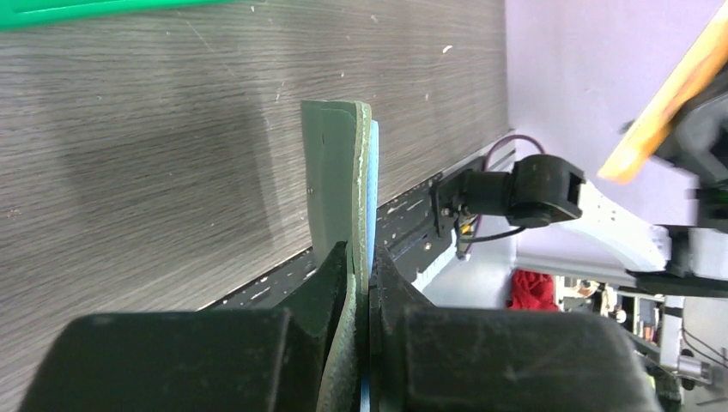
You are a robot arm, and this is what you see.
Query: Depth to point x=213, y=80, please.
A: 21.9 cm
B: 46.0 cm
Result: A
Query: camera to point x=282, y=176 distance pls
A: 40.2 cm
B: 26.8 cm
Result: B
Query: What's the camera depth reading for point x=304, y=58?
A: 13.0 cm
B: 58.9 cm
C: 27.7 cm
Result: C
